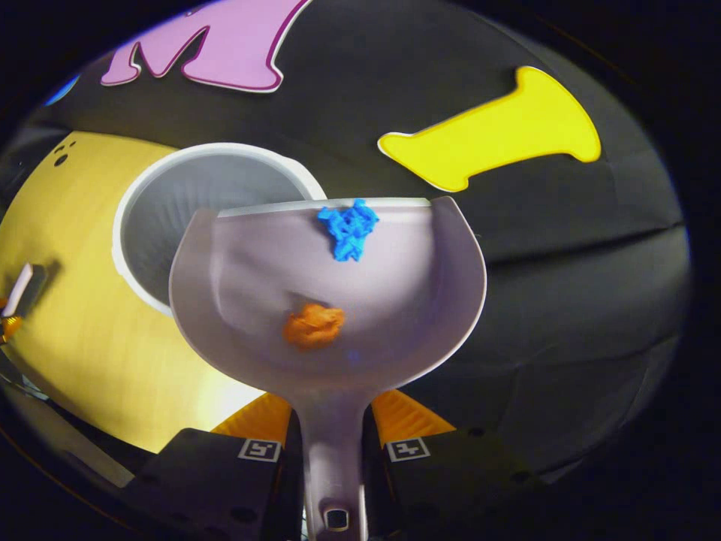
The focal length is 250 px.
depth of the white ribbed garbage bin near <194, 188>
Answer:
9.7in
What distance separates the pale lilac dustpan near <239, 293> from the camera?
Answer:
6.4in
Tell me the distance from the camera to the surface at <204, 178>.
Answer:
9.7in
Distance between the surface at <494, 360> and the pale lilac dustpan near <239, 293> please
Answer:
24.3in
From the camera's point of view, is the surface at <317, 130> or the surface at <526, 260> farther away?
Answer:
the surface at <526, 260>
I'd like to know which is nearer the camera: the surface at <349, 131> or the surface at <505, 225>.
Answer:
the surface at <349, 131>
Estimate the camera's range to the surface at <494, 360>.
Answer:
20.3in
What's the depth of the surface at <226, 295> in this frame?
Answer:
6.2in
